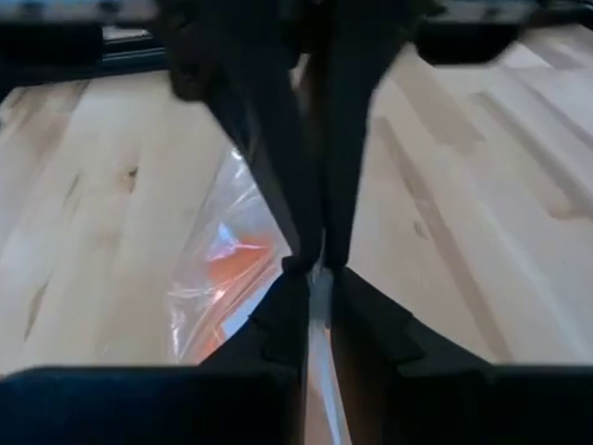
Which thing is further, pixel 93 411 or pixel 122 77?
pixel 122 77

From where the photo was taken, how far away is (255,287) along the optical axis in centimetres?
25.7

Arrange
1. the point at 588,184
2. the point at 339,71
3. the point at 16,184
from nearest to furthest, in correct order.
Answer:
the point at 339,71 < the point at 588,184 < the point at 16,184

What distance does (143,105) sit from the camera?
1.430 feet

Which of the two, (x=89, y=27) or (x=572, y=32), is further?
(x=572, y=32)

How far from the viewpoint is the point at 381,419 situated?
67 mm

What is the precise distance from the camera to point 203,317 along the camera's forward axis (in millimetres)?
243

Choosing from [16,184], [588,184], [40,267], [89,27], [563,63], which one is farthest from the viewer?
[563,63]

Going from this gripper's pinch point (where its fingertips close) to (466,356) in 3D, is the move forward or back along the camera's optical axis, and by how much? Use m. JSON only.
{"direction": "back", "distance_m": 0.046}

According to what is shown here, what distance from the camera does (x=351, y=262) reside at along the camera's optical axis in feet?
0.872

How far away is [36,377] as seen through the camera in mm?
34

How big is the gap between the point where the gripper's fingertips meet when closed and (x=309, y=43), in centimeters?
6.7

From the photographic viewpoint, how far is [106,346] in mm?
228

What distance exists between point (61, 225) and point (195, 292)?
0.443ft

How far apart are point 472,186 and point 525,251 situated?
0.225 ft

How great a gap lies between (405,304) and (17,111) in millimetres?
468

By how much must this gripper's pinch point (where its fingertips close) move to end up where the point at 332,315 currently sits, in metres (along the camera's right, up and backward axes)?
(0.003, -0.003, 0.015)

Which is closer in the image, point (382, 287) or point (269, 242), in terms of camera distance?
point (382, 287)

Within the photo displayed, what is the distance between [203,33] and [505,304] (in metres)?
0.220

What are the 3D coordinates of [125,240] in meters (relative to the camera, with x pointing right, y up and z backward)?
(-0.126, -0.013, -0.290)

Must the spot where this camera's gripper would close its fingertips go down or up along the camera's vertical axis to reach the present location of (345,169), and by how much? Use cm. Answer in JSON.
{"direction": "up", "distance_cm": 3.2}

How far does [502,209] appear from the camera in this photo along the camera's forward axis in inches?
11.55

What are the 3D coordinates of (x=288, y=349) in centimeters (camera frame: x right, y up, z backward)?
(-0.1, -2.0, -6.4)

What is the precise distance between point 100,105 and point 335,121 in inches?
16.66

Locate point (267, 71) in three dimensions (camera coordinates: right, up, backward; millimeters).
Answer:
(-7, 38, -100)

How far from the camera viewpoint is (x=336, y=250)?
4.04 inches

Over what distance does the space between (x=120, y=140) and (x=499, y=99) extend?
1.236 ft
